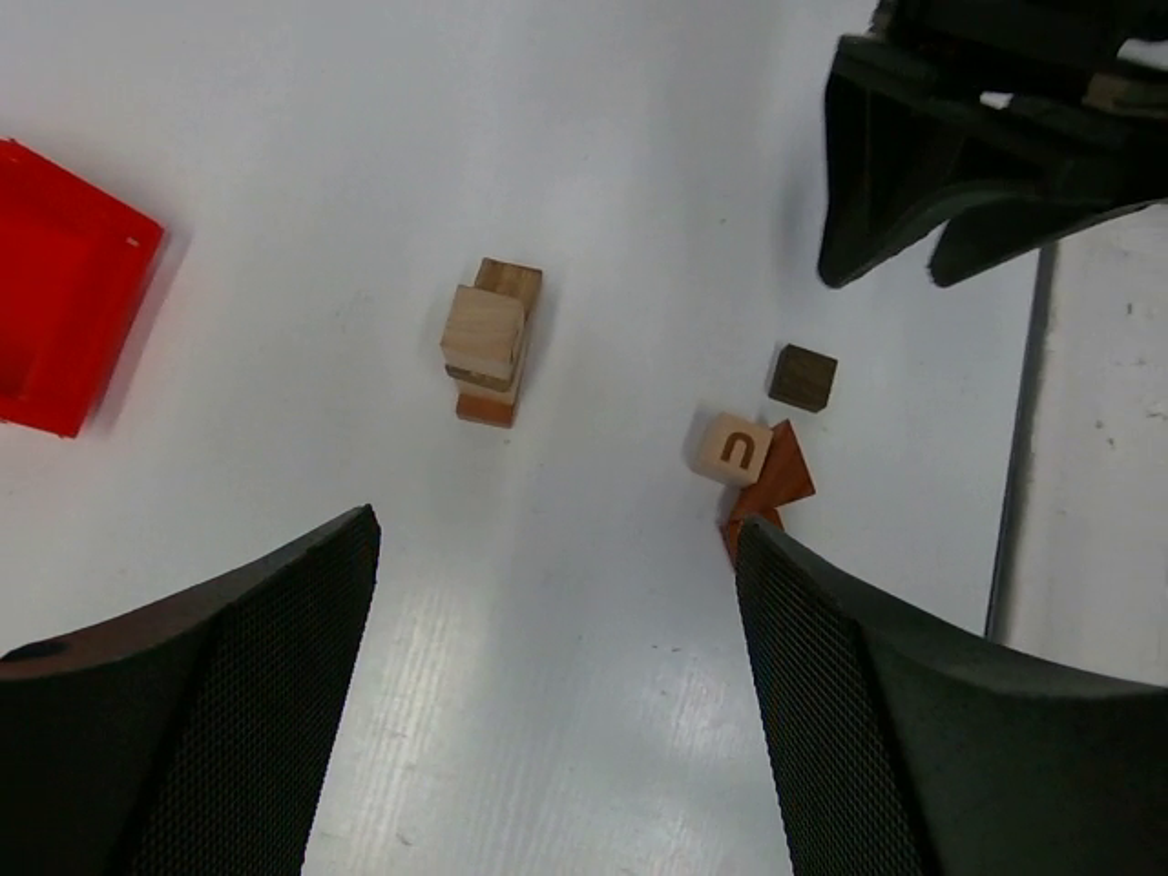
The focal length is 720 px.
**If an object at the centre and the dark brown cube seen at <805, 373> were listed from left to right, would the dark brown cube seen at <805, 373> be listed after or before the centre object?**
after

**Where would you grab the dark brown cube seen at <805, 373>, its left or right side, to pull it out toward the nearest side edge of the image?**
right

